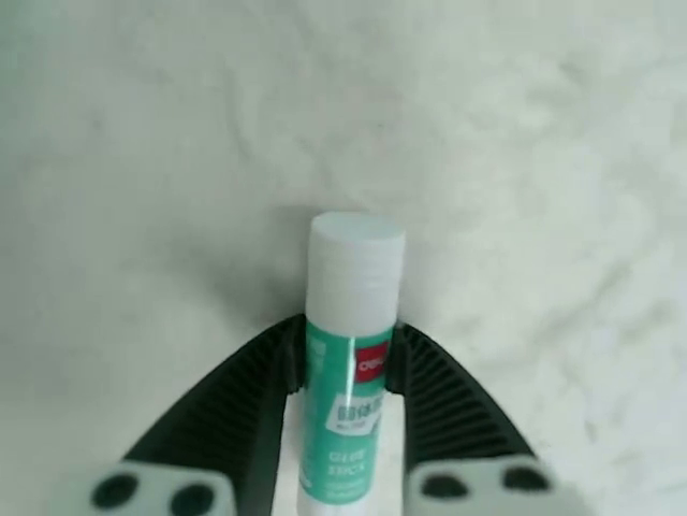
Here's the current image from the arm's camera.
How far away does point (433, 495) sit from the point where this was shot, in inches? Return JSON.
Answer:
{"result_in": 2.9}
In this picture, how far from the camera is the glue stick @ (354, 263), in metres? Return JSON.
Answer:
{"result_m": 0.107}
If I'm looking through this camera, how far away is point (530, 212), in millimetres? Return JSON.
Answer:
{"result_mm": 126}
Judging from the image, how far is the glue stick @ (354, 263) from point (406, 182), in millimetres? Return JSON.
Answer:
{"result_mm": 30}
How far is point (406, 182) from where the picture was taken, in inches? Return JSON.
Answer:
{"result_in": 4.8}
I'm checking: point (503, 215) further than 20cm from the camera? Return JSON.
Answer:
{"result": false}
